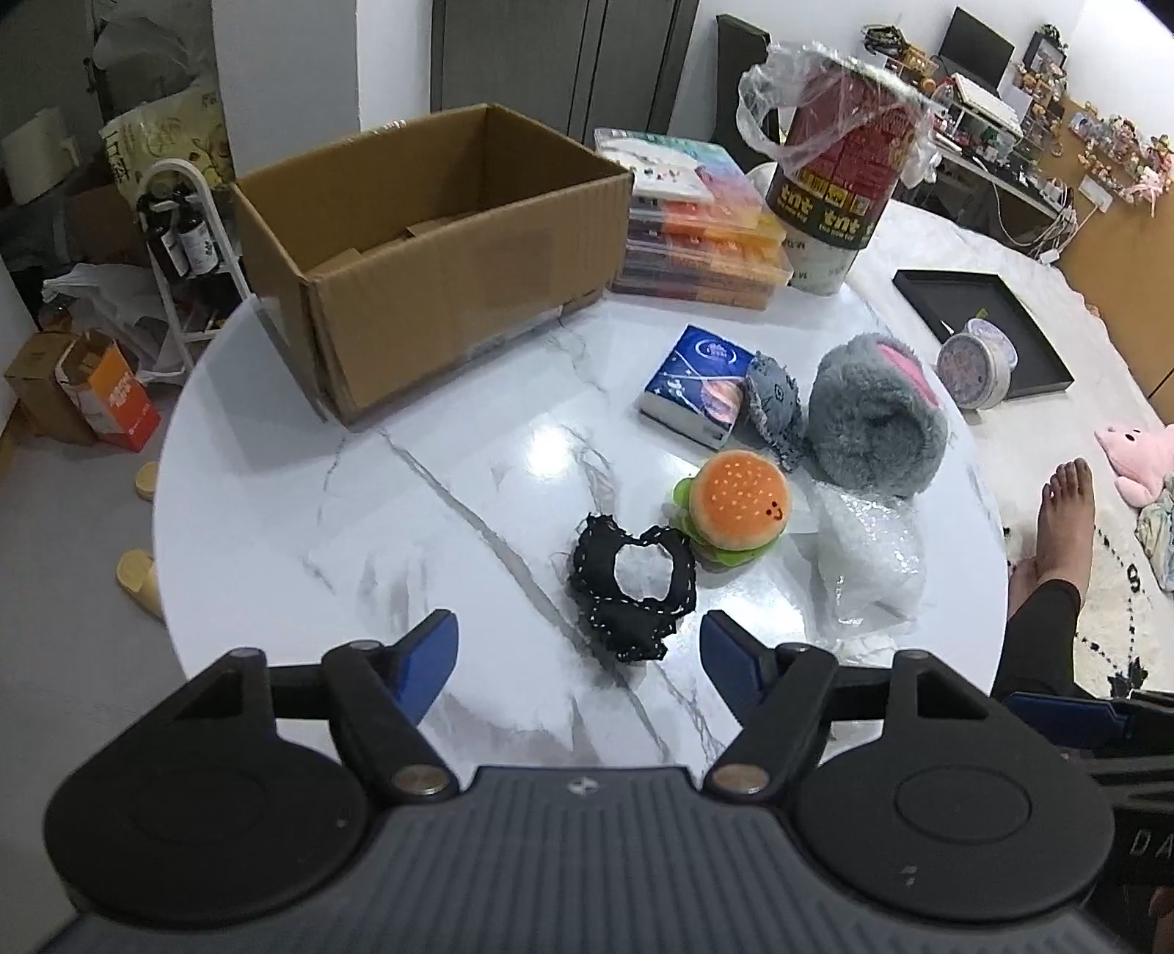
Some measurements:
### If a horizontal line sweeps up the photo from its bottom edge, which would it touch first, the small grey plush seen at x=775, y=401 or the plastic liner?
the small grey plush

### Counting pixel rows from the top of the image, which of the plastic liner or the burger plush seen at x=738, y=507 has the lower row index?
the plastic liner

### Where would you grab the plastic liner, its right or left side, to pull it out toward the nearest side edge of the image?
right

